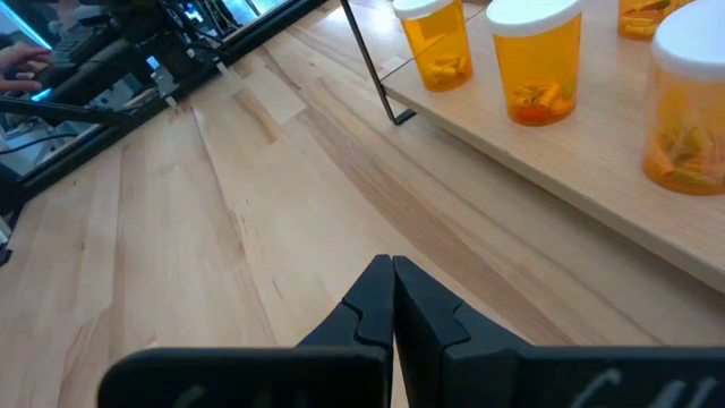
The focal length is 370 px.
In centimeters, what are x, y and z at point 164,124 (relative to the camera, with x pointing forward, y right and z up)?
(61.4, -33.1, 14.0)

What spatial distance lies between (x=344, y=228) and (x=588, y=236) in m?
0.164

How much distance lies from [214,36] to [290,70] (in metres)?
0.252

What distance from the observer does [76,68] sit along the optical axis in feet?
3.016

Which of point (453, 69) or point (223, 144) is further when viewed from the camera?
point (223, 144)

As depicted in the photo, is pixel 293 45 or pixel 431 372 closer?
pixel 431 372

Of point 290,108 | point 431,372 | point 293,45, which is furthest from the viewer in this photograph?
point 293,45

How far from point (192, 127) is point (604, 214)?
0.547 meters

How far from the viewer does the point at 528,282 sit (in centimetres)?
20.6

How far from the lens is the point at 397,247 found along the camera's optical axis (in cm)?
25.7

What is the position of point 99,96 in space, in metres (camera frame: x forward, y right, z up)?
(0.932, -0.673, 0.284)

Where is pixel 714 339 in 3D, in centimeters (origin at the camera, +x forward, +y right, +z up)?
(15.9, 15.5, -5.8)

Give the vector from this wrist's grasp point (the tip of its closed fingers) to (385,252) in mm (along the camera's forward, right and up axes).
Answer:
(150, 7, -13)

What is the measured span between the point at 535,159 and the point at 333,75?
33.2 centimetres

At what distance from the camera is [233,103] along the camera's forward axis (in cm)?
54.6

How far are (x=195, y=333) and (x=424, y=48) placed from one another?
0.901 feet

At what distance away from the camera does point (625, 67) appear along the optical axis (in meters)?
0.219

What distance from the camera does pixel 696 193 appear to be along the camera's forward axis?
0.156m

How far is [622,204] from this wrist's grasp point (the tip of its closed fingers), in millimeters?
127

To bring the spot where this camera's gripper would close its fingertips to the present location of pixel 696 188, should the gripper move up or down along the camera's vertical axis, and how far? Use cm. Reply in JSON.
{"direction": "up", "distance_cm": 2.6}

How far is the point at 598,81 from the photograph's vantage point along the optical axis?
0.726 feet

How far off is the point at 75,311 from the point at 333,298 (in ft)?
0.959

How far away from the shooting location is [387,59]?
17.32 inches

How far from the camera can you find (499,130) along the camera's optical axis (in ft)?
0.757

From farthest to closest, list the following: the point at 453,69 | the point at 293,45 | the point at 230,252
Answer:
the point at 293,45 > the point at 230,252 > the point at 453,69

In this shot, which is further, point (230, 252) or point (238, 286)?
point (230, 252)

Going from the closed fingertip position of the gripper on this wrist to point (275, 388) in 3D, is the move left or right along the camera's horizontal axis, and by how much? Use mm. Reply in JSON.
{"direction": "left", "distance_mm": 19}
